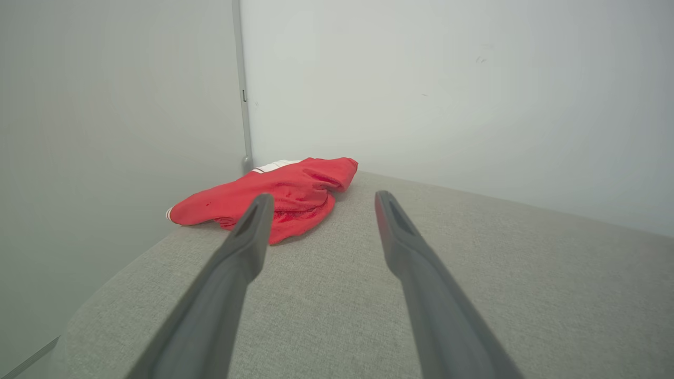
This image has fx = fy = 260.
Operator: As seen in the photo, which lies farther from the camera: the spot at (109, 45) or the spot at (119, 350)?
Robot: the spot at (109, 45)
